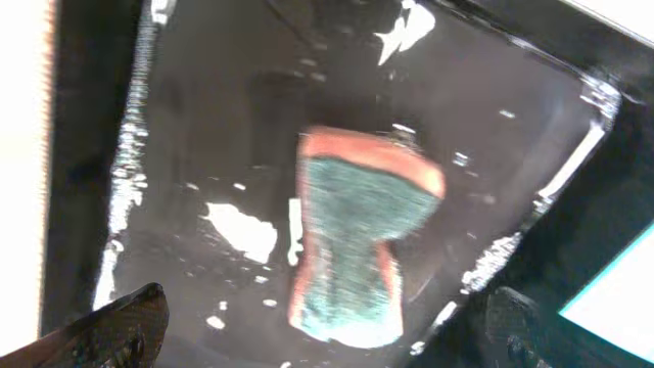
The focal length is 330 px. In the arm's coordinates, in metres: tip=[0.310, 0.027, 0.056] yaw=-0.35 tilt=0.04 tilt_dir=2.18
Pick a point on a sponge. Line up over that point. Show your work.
Sponge: pixel (363, 245)
Going straight down, the gripper lands at: (329, 233)
Offset right in the image: about 0.013 m
Offset up in the image: about -0.004 m
Image right, in the arm's axes = (cos(yaw), sin(yaw)) = (cos(-0.35), sin(-0.35)) = (0.939, -0.343)
Image up, in the arm's axes = (-sin(yaw), cos(yaw)) = (0.343, 0.939)
Move = offset right * image right + offset up * image up = 0.013 * (0.939, -0.343) + (-0.004) * (0.343, 0.939) = (0.011, -0.008) m
Target = tip + move = (0.310, 0.027) + (0.011, -0.008) = (0.321, 0.019) m
Length of the move = sqrt(0.011^2 + (-0.008)^2) = 0.014 m
Lined up before the move (within 0.02 m)? 0.014 < 0.02, so yes
